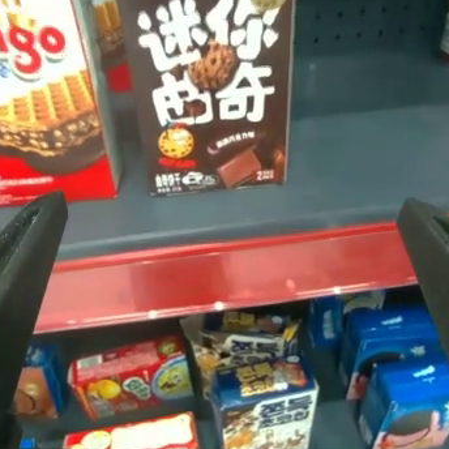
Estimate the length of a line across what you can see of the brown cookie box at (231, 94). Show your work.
Actual size ≈ 9.2 cm
Endpoints: (132, 94), (290, 94)
Apparent size = 290 − 132 = 158 px
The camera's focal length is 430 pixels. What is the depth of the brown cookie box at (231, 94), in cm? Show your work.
Distance = focal length × actual size / apparent size = 430 × 9.2 / 158 = 25.0 cm
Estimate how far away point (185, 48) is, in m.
0.229
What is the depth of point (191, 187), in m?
0.285
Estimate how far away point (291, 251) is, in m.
0.257
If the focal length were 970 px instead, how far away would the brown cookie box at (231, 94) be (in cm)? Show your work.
Distance = focal length × actual size / apparent size = 970 × 9.2 / 158 = 56.5 cm
